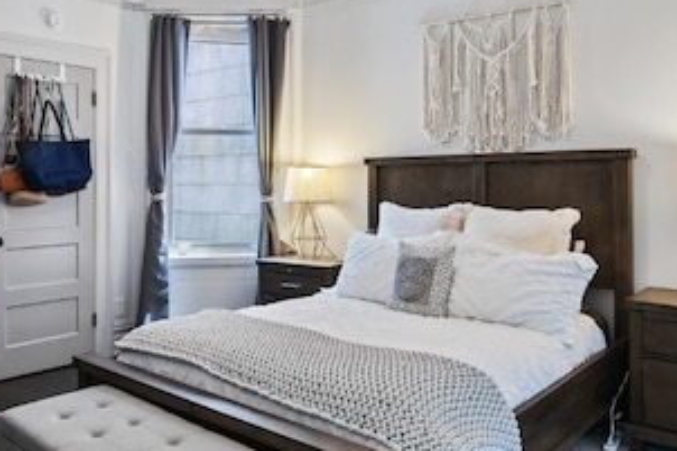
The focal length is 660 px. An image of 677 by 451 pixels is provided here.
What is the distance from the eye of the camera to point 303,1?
4.95 m

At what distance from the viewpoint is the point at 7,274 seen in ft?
13.9

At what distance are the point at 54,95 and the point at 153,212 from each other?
3.56 ft

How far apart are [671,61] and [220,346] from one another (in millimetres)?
2747

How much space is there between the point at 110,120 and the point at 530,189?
2.95m

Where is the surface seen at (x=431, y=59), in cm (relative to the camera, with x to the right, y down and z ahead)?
(60, -110, 435)

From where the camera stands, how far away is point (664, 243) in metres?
3.63

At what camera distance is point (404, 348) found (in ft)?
8.77

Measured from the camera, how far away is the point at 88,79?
4.58 meters

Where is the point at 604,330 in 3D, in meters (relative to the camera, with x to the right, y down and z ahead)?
(1.41, 0.55, 3.70)

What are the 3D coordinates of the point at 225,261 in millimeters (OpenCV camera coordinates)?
(-866, 263, 4987)

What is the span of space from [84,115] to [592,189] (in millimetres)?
3364

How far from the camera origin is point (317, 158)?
5054 millimetres

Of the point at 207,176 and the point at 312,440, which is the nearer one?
the point at 312,440

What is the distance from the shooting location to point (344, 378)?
225 centimetres

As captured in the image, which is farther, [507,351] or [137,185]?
[137,185]

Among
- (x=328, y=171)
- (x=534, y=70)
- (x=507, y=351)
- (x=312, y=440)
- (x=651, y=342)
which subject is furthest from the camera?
(x=328, y=171)

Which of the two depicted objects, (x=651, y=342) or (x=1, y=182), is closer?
(x=651, y=342)

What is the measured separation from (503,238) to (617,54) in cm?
121

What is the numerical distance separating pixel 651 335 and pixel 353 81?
8.46 ft

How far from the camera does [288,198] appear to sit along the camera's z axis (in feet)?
15.7

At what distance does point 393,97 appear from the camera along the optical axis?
4594 mm

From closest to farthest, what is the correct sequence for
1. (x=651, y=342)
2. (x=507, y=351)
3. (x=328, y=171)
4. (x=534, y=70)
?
1. (x=507, y=351)
2. (x=651, y=342)
3. (x=534, y=70)
4. (x=328, y=171)
